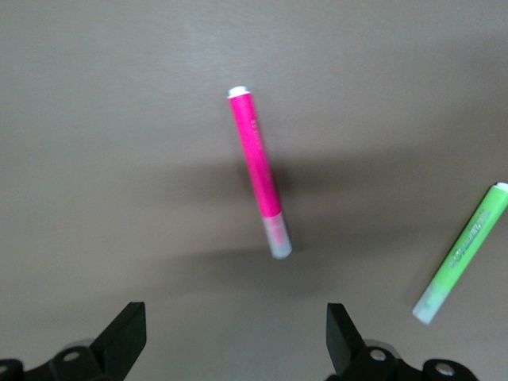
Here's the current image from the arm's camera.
### Along the direction of approach, how far does the pink marker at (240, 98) lie ahead of the tips?
A. 117mm B. 59mm
B

### From the wrist camera's point of view, how high or low is the pink marker relative to the gripper's aim?
A. up 123mm B. down 123mm
A

